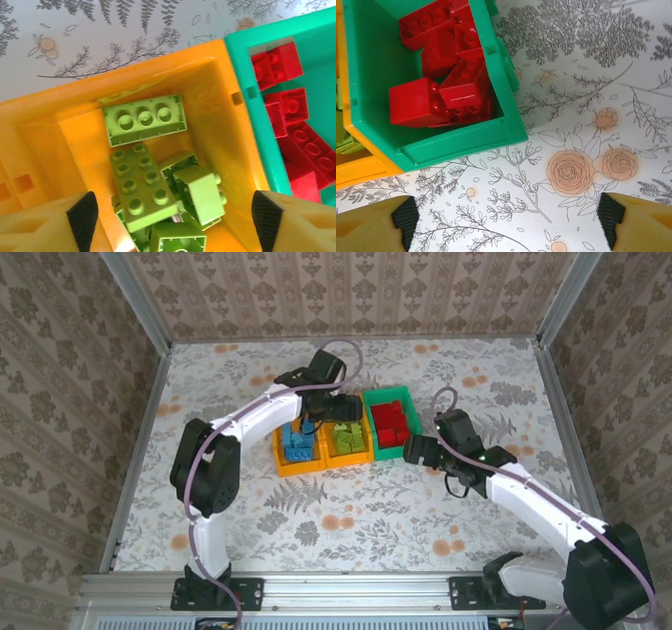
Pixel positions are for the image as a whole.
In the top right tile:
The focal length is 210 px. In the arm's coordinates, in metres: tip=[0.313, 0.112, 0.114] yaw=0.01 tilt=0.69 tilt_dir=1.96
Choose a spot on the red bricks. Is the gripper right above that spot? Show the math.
Red bricks: at (449, 78)
Where the gripper would land: (538, 184)
Offset right in the picture ≈ -0.064 m
Offset up in the picture ≈ 0.090 m
Picture right, in the arm's axes = (cos(yaw), sin(yaw)) = (cos(0.01), sin(0.01)) = (1.000, 0.010)
Picture up, in the arm's axes = (-sin(yaw), cos(yaw)) = (-0.010, 1.000)
Move = offset right × picture right + offset up × picture up = -0.064 × (1.000, 0.010) + 0.090 × (-0.010, 1.000) = (-0.065, 0.089) m
Target = tip + move = (0.313, 0.112) + (-0.065, 0.089) = (0.248, 0.201) m
Length of the move = √((-0.065)² + 0.089²) = 0.110 m
Lined up (within 0.02 m)? 0.110 ≥ 0.02, so no
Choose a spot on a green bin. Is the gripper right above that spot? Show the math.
Green bin: at (462, 141)
Where the gripper would land: (538, 184)
Offset right in the picture ≈ -0.055 m
Offset up in the picture ≈ 0.038 m
Picture right, in the arm's axes = (cos(yaw), sin(yaw)) = (cos(0.01), sin(0.01)) = (1.000, 0.010)
Picture up, in the arm's axes = (-sin(yaw), cos(yaw)) = (-0.010, 1.000)
Move = offset right × picture right + offset up × picture up = -0.055 × (1.000, 0.010) + 0.038 × (-0.010, 1.000) = (-0.055, 0.037) m
Target = tip + move = (0.313, 0.112) + (-0.055, 0.037) = (0.258, 0.149) m
Length of the move = √((-0.055)² + 0.037²) = 0.066 m
Lined up (within 0.02 m)? 0.066 ≥ 0.02, so no
